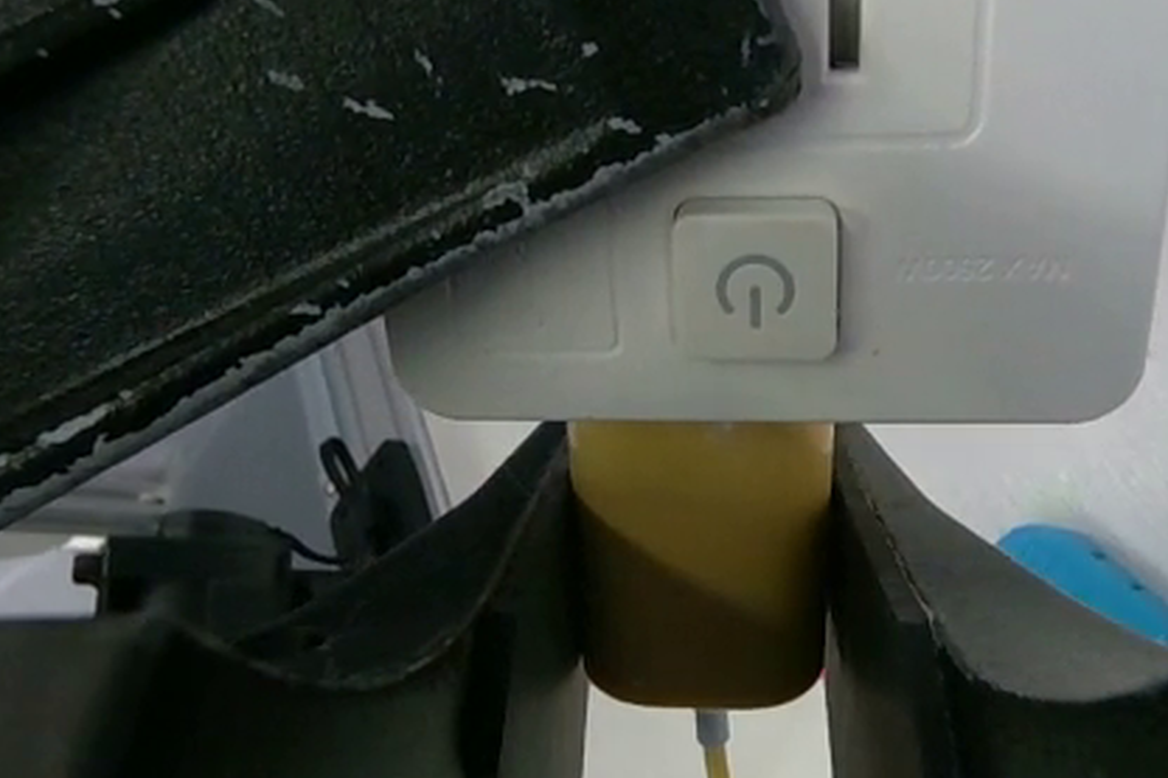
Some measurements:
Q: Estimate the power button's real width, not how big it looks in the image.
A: 1.2 cm
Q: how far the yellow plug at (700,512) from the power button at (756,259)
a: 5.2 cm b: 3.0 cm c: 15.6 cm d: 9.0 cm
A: b
